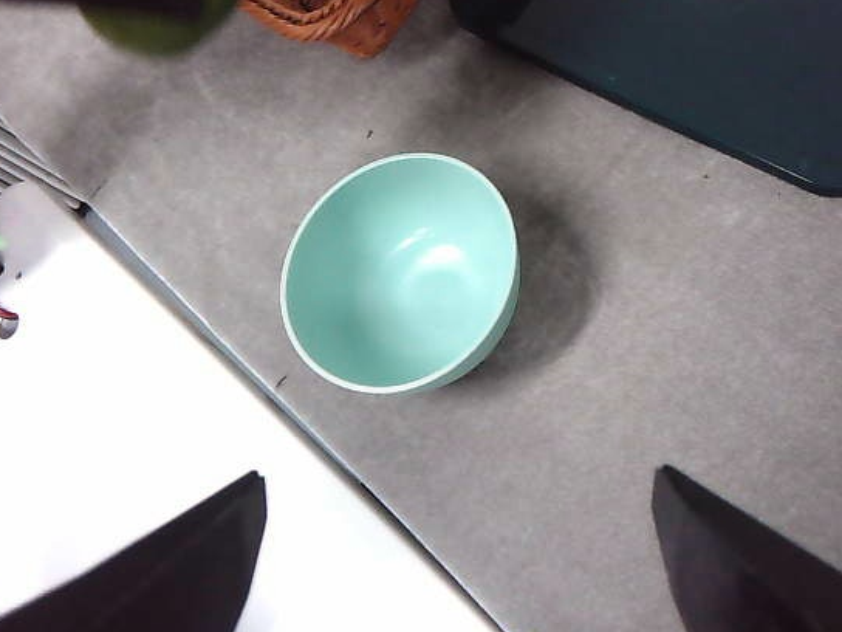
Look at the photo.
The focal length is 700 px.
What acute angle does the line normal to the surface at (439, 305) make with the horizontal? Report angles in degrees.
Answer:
About 88°.
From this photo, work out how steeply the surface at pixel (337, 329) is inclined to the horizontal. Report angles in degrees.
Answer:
About 70°.
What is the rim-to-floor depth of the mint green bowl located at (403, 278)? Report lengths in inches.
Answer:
About 2.2in.
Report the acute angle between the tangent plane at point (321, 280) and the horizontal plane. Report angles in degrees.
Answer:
About 75°.
